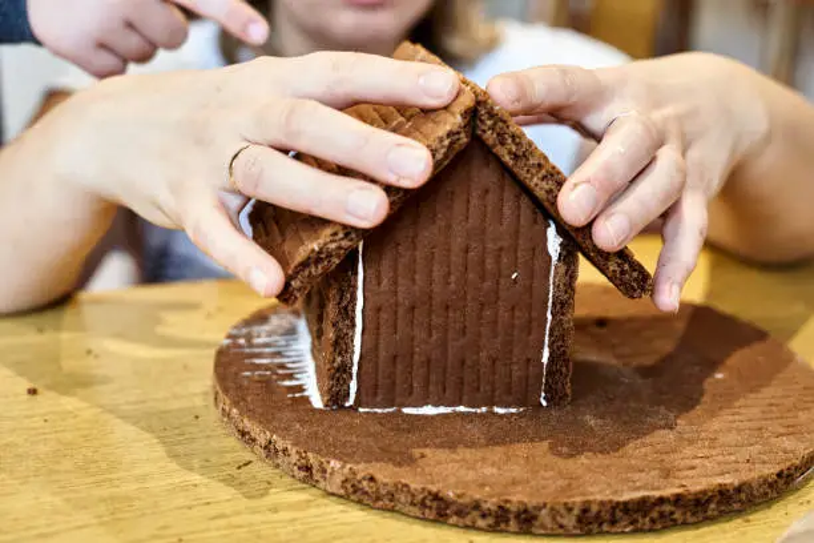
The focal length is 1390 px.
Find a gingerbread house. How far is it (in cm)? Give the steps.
Position in the image: (446, 272)
Endpoints: (314, 360), (561, 184)
Span in pixels = sqrt((561 - 314)^2 + (360 - 184)^2) = 303 px
Real span ≈ 12.5 cm
Distance from the camera = focal length * real span / span in pixels = 1390 * 12.5 / 303 = 57.3 cm
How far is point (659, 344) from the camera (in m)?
0.66
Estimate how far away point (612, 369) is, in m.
0.63
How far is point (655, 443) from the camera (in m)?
0.56
